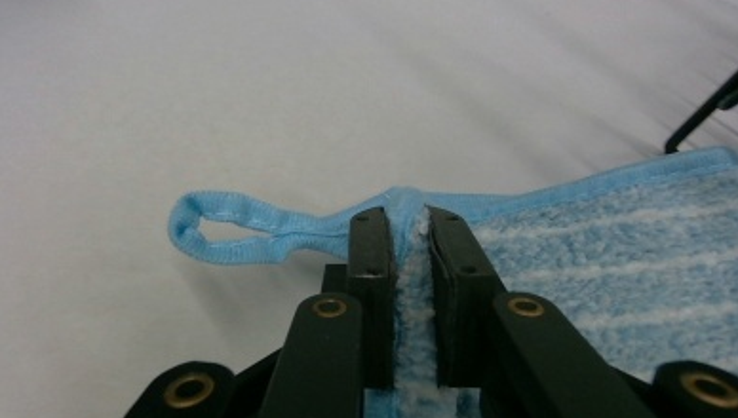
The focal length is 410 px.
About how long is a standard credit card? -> A standard credit card is about 8.6 centimetres long.
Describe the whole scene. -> A black gripper with brass-coloured rings at its joints holds a fluffy blue cloth with paler stripes near one corner. A fabric loop sticks out from the cloth to the left, and a thin black object touches the cloth's edge on the right. Everything is over a plain, pale surface.
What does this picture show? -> A black gripper is pinching the edge of a light blue striped cloth with a hanging loop, over a pale surface.
quick check: the point at (582, 196) or the point at (447, 405) closer to cam? -> The point at (447, 405)
Out of the point at (265, 158) and the point at (381, 227), which one is the farther away? -> The point at (265, 158)
how far away is the blue towel located at (622, 263) from the camera in this shot -> 10.2 centimeters
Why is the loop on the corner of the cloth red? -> It isn't red; it's light blue.
